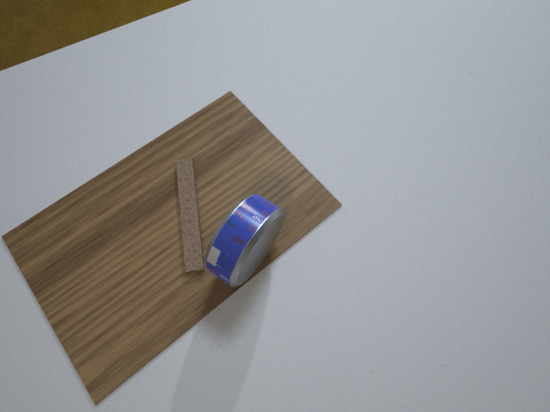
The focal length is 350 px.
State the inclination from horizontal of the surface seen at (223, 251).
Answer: 38 degrees
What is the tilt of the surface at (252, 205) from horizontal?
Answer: 30 degrees
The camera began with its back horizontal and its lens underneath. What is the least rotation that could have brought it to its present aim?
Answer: 23 degrees
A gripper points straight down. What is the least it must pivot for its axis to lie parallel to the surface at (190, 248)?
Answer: 90 degrees
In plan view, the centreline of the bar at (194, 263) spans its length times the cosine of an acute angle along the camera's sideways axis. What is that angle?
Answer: 80 degrees
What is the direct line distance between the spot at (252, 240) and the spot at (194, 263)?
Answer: 10 cm
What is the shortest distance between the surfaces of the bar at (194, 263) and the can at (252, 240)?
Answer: 2 cm
